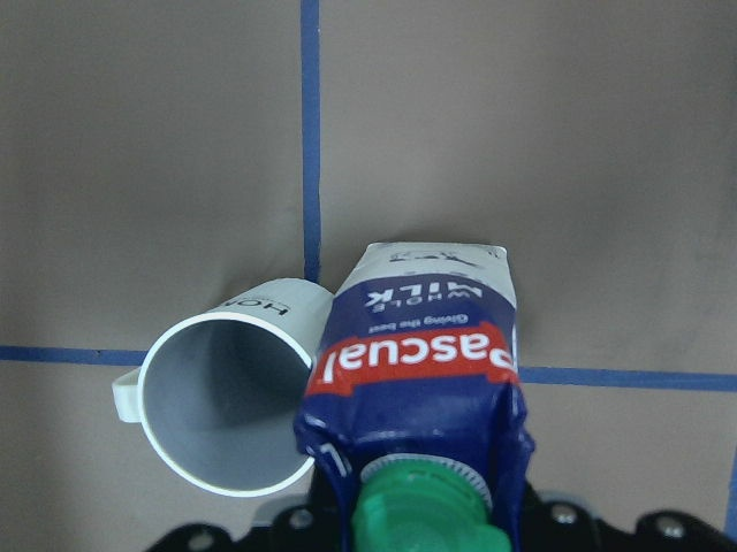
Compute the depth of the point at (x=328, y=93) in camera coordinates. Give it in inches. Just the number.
11.3
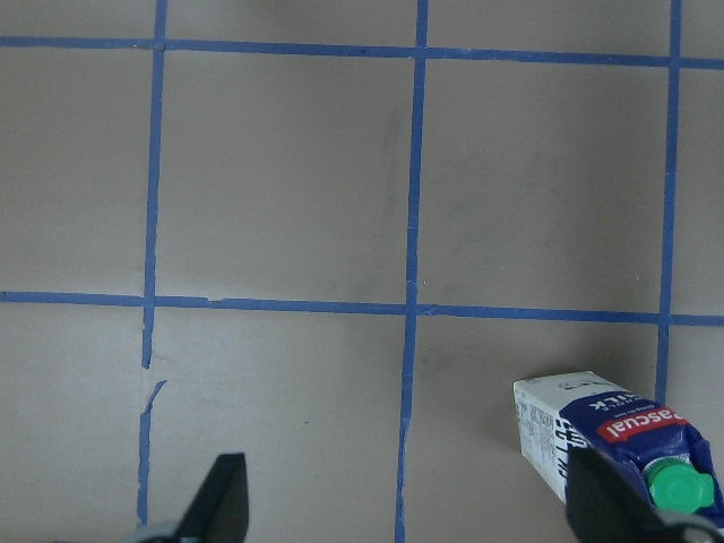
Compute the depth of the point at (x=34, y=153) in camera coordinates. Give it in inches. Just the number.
19.2
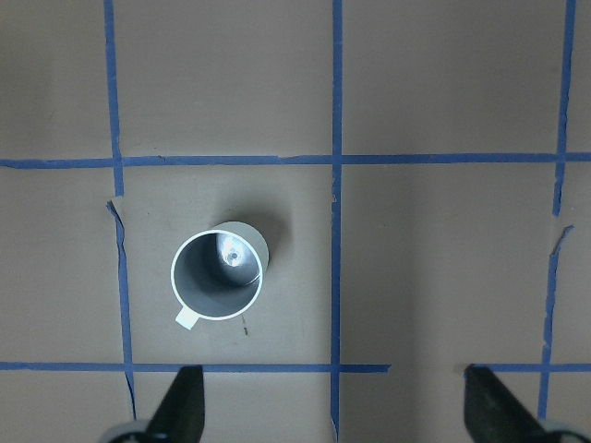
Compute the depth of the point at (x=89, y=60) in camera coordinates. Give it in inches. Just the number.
17.9
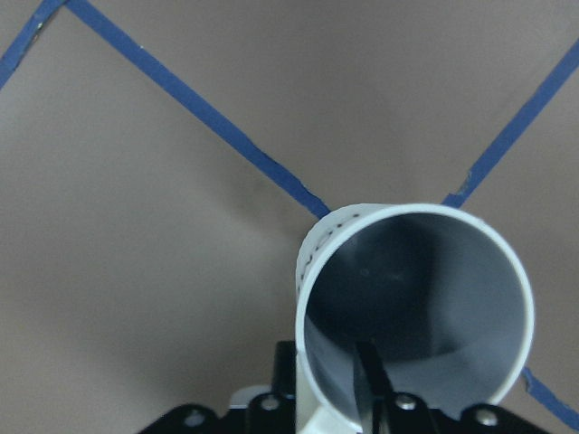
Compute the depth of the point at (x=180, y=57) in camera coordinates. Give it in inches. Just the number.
9.0
